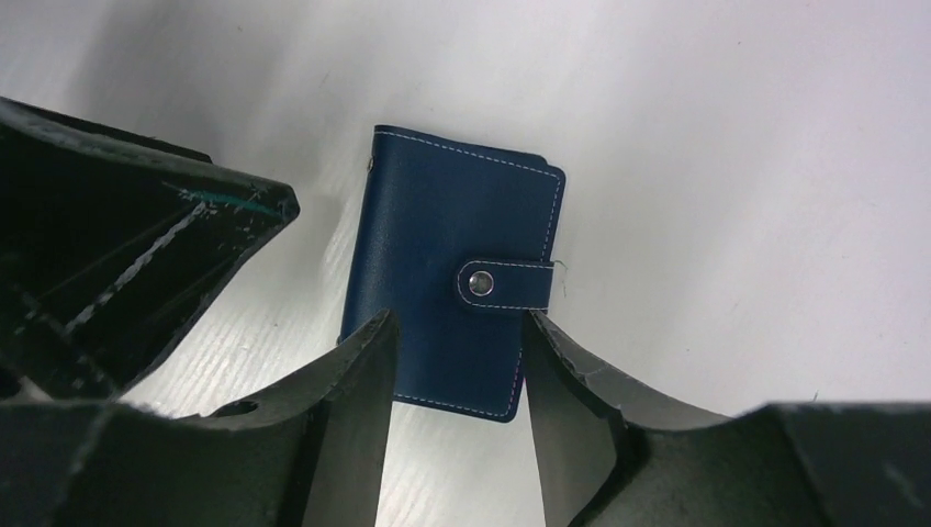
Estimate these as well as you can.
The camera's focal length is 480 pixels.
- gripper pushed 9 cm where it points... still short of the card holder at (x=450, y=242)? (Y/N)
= N
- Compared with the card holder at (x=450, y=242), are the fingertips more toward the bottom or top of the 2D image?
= bottom
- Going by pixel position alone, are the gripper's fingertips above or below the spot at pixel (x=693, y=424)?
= above
